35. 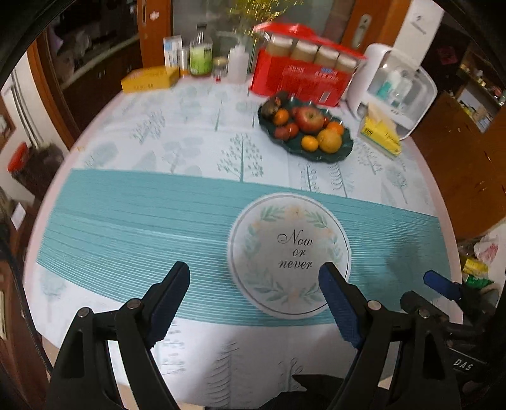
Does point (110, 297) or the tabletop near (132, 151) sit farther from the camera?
tabletop near (132, 151)
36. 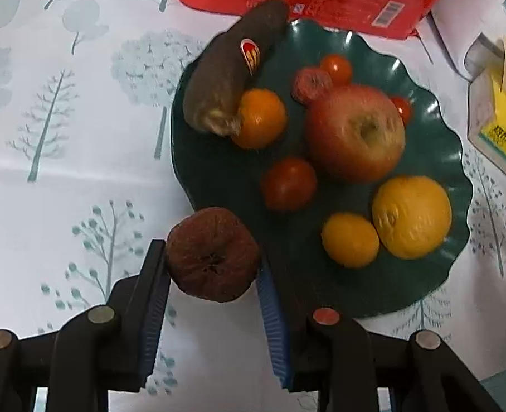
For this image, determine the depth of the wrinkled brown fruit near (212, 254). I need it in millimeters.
106
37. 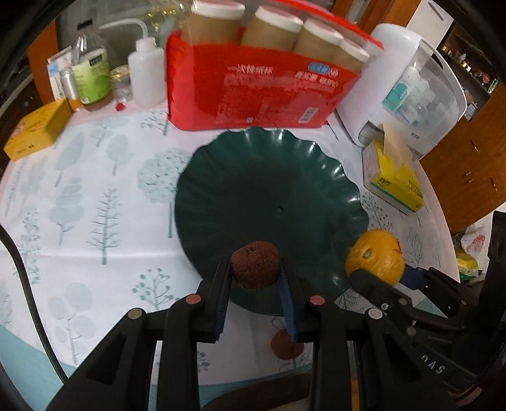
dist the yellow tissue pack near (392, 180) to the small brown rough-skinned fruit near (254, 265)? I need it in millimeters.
289
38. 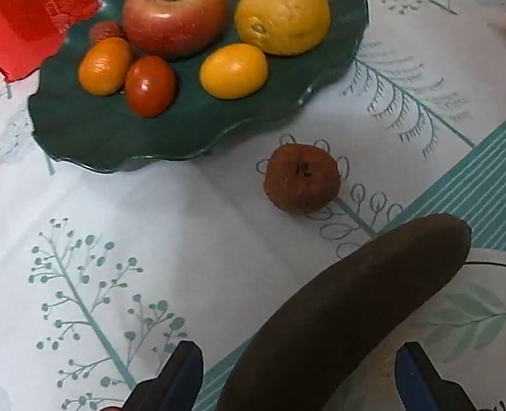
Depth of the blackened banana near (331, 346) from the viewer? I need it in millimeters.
106
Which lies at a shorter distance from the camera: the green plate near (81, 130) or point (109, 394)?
point (109, 394)
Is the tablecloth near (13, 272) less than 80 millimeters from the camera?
No
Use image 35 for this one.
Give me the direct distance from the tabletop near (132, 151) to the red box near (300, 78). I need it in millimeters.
453
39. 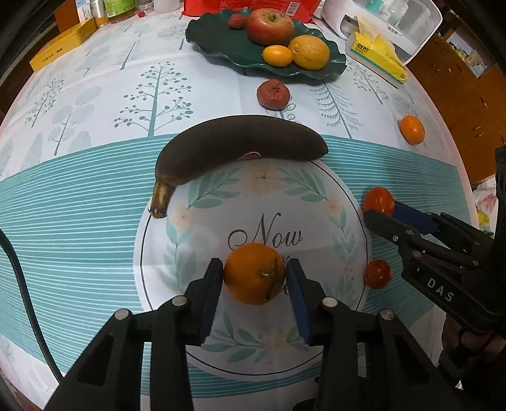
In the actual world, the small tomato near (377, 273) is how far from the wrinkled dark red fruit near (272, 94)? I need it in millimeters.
183
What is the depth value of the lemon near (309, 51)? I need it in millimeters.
182
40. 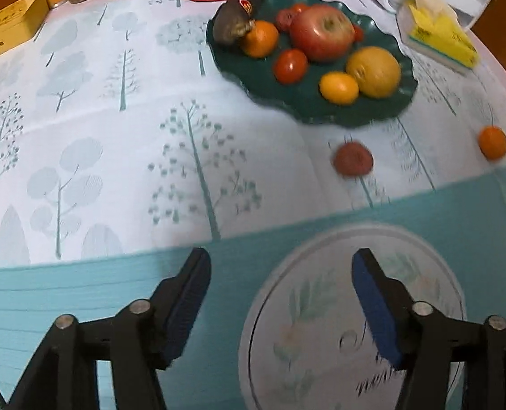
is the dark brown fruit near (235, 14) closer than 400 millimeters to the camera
Yes
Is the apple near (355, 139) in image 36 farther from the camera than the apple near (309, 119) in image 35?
No
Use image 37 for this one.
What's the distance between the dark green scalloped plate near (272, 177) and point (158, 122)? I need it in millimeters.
201
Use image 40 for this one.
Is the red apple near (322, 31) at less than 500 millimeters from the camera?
Yes
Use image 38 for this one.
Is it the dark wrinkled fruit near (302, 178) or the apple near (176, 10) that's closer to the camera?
dark wrinkled fruit
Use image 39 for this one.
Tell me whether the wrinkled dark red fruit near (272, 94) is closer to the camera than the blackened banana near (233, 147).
No
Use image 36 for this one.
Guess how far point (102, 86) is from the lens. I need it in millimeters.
223
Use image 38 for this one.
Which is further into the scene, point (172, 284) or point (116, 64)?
point (116, 64)
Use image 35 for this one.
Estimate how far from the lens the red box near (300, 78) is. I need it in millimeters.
419
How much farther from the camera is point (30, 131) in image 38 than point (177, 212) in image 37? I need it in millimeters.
56
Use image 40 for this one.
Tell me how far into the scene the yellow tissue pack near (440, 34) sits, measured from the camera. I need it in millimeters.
275
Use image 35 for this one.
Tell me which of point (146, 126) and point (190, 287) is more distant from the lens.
point (146, 126)
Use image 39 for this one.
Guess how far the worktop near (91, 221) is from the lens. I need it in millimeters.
124
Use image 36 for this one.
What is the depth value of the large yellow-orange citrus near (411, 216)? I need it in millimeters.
194
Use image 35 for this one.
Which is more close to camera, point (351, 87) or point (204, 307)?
point (204, 307)
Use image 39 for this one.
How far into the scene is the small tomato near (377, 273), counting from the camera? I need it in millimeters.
135
